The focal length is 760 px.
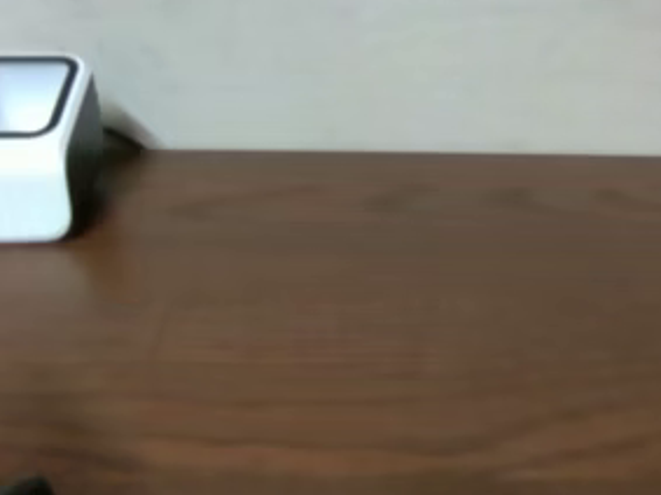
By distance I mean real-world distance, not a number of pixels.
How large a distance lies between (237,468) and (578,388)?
15.7 centimetres

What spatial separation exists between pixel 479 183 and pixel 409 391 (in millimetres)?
235

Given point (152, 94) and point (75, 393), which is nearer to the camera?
point (75, 393)

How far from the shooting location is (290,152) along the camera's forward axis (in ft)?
1.96

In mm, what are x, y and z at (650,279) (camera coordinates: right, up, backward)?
(186, -18, -419)

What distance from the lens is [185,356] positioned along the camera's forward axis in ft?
1.26

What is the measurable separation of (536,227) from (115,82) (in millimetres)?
326

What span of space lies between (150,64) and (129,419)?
31.4cm

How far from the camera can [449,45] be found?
0.55 metres

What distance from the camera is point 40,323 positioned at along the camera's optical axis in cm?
41.6

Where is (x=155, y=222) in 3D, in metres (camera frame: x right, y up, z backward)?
(-0.110, 0.015, -0.505)

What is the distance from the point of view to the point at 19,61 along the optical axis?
1.713 feet

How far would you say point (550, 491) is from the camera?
290mm

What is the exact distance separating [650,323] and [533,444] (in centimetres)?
11.7

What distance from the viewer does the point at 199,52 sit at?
0.57 m

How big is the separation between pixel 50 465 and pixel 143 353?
76mm

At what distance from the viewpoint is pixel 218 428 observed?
33.7cm

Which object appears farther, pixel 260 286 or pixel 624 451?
pixel 260 286

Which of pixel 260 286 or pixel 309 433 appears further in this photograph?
pixel 260 286

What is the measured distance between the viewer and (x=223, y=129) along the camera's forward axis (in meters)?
0.60

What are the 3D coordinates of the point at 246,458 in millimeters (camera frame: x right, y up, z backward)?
(-34, -88, -320)

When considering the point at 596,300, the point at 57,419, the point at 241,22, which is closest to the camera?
the point at 57,419

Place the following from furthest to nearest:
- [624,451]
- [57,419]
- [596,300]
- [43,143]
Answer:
1. [43,143]
2. [596,300]
3. [57,419]
4. [624,451]
